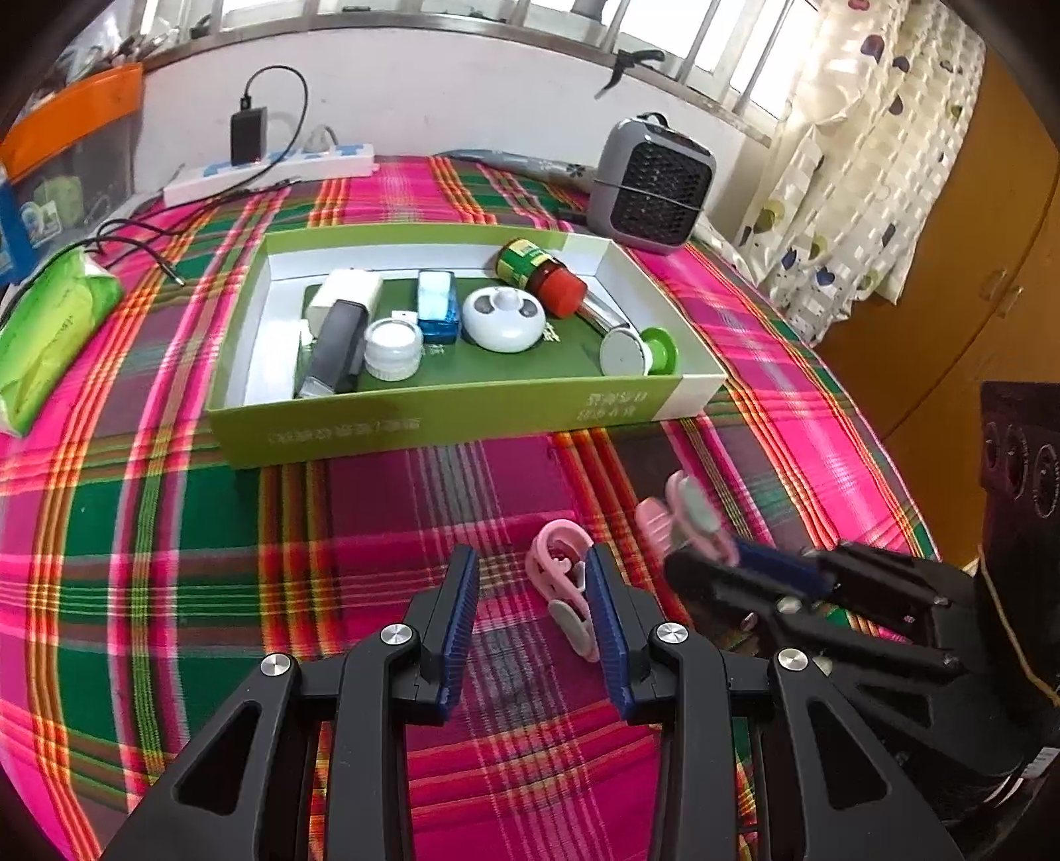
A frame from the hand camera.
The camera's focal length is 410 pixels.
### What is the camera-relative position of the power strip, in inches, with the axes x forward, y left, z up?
12.9, 7.4, 12.3

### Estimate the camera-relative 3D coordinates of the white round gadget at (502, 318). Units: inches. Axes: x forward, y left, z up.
8.0, 0.5, 2.7

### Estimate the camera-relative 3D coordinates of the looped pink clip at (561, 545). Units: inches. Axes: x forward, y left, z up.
5.7, -0.5, -1.4

